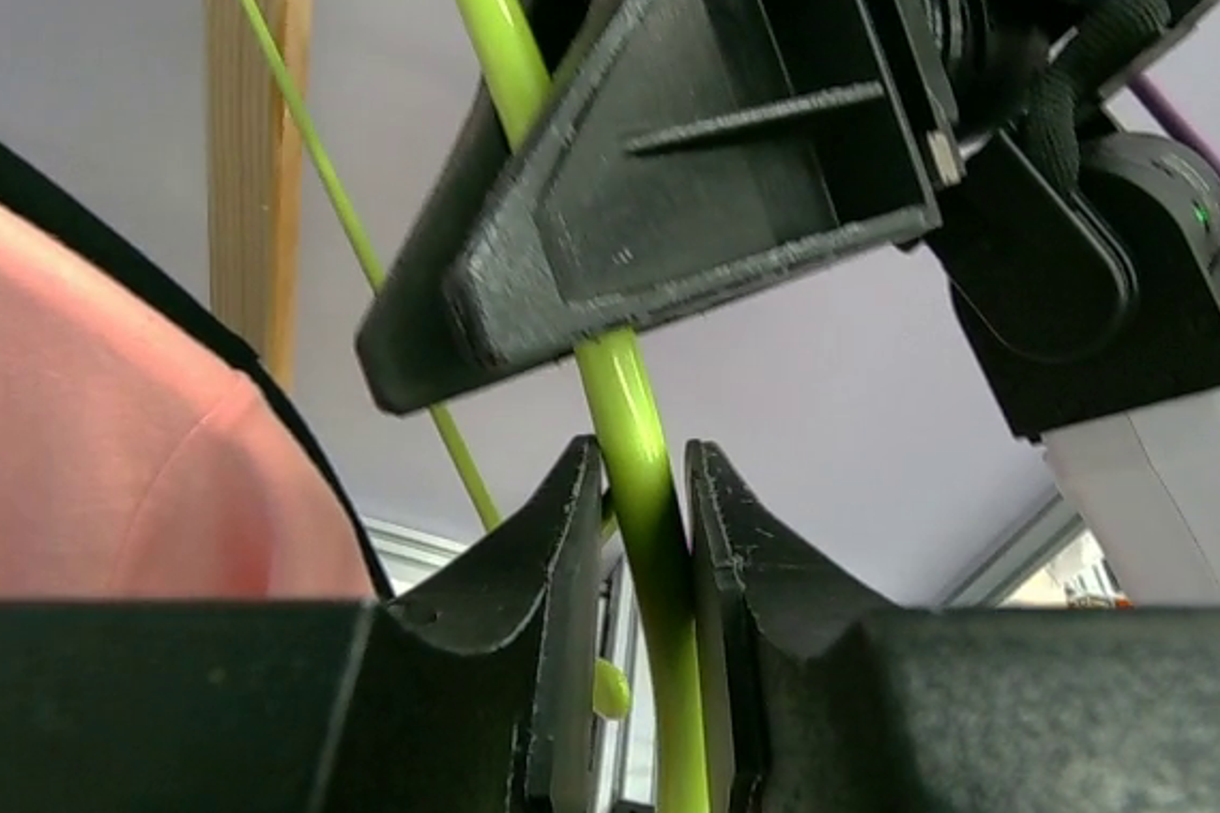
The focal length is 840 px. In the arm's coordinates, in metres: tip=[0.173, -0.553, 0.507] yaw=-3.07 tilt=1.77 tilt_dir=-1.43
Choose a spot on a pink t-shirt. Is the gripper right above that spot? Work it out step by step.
Pink t-shirt: pixel (140, 471)
Going straight down, the gripper lands at: (653, 464)
Offset right in the picture ≈ -0.095 m
Offset up in the picture ≈ 0.016 m
Picture right, in the arm's axes = (cos(yaw), sin(yaw)) = (cos(-3.07), sin(-3.07)) = (-0.997, -0.072)
Picture up, in the arm's axes = (-sin(yaw), cos(yaw)) = (0.072, -0.997)
Move = offset right · picture right + offset up · picture up = -0.095 · (-0.997, -0.072) + 0.016 · (0.072, -0.997) = (0.096, -0.009) m
Goal = tip + move = (0.173, -0.553) + (0.096, -0.009) = (0.269, -0.562) m
Distance to move = √(0.096² + (-0.009)²) = 0.096 m
Lined up (within 0.02 m)? 0.096 ≥ 0.02, so no
